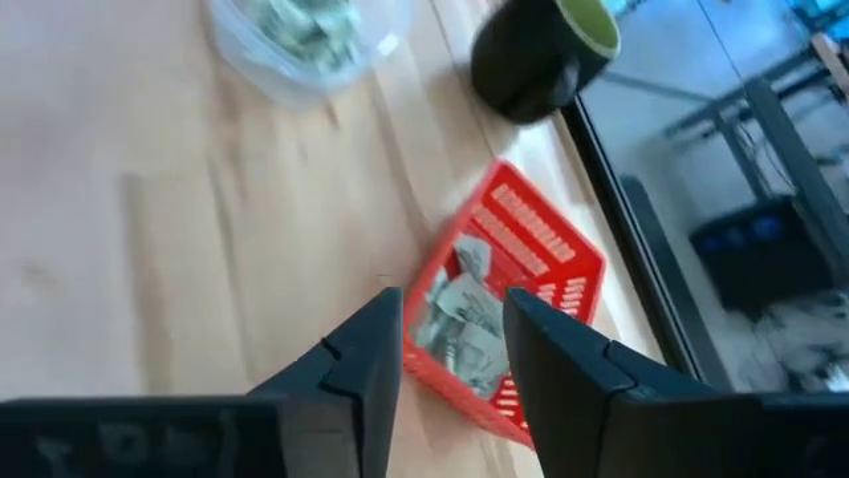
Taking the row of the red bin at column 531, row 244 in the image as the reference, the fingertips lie below it.
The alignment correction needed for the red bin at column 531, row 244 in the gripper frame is 7.1 centimetres right and 6.5 centimetres down.
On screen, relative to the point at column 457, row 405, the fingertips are higher.
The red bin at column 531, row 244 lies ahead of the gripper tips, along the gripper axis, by 20.6 centimetres.
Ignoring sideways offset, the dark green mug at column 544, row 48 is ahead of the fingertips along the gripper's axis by 26.2 centimetres.
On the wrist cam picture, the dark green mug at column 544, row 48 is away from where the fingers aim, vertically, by 7.4 centimetres up.
